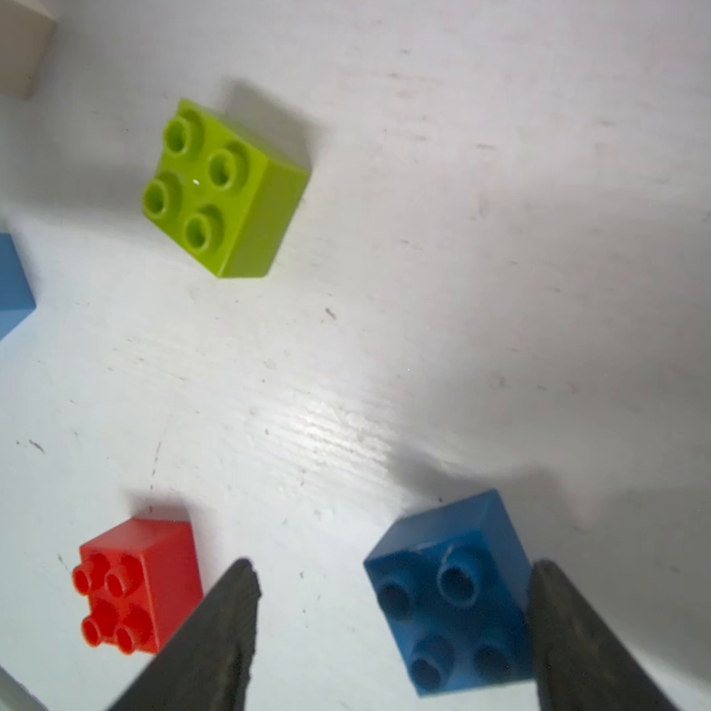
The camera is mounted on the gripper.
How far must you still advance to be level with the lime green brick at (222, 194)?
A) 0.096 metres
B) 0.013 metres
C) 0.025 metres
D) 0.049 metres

D

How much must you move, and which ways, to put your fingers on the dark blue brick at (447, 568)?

0.013 metres to the right, 0.003 metres up, 0.002 metres forward

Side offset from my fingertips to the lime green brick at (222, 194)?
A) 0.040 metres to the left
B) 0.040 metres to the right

A

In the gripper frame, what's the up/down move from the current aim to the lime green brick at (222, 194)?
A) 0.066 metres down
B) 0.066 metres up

B

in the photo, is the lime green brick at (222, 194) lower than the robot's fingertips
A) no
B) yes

A

